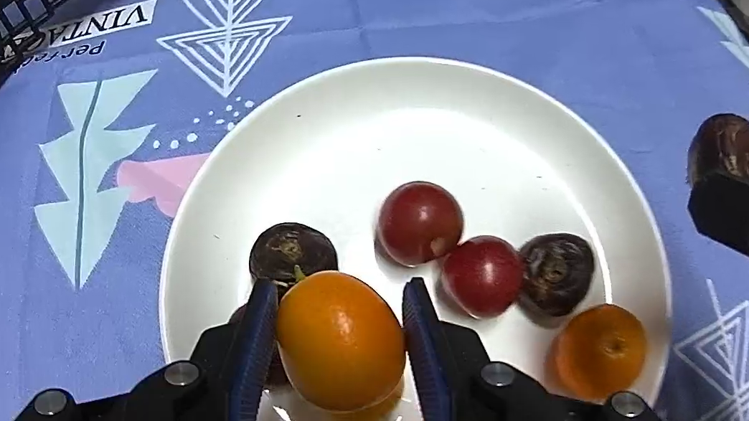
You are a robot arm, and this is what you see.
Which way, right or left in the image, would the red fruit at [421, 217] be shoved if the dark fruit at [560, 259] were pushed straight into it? left
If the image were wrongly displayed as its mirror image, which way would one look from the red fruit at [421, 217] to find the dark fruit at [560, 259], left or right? left
